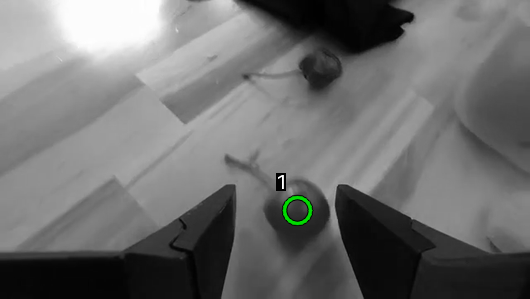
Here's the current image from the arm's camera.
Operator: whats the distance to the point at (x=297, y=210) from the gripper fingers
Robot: 1.0 centimetres
